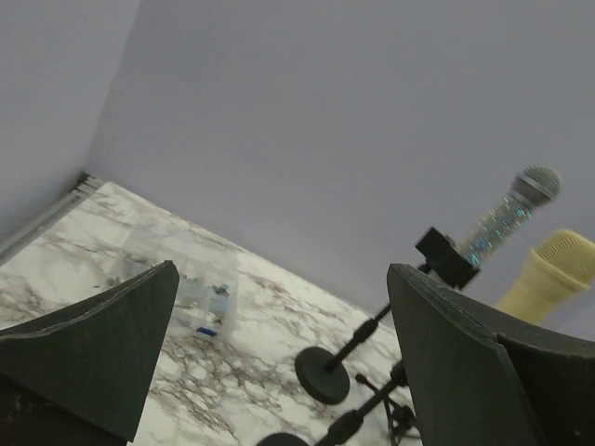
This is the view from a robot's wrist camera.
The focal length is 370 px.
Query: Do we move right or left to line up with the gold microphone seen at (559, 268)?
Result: right
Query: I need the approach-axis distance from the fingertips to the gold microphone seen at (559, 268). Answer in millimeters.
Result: 80
